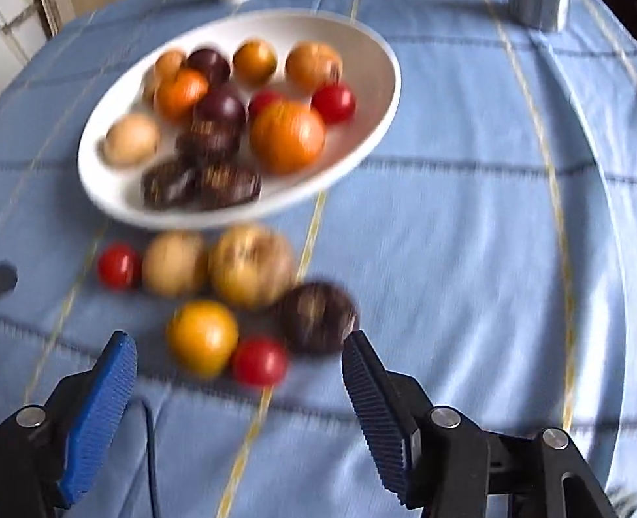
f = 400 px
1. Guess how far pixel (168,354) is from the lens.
21.4 centimetres or so.
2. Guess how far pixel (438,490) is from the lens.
6.2 centimetres or so.
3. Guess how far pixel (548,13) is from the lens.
30.7 centimetres or so.
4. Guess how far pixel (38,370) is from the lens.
21.6 centimetres or so.
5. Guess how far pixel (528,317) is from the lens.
19.5 centimetres or so.
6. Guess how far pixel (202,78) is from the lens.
30.3 centimetres or so.
